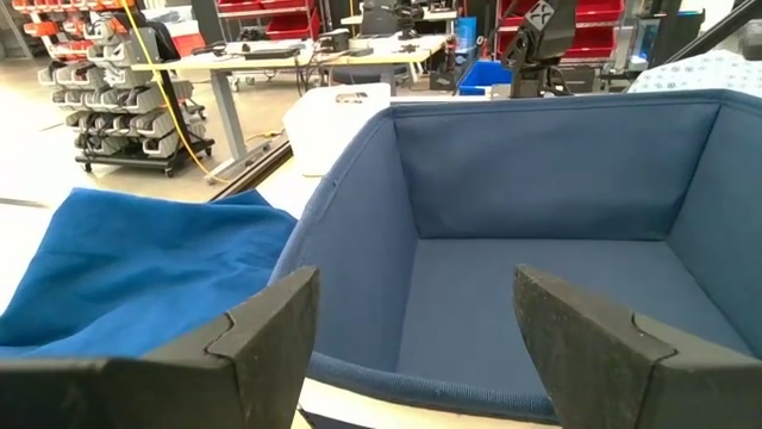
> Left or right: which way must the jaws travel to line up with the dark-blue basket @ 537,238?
Confirmed: right.
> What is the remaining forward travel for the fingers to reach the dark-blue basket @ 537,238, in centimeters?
Approx. 24.1 cm.
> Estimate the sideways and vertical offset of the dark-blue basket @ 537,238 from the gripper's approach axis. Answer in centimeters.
It's 13.5 cm right and 8.8 cm down.
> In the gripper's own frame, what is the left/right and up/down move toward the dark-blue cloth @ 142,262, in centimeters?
It's 18.8 cm left and 7.1 cm down in the gripper's frame.
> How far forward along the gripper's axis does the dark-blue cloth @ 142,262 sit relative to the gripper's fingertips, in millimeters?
155 mm or so.
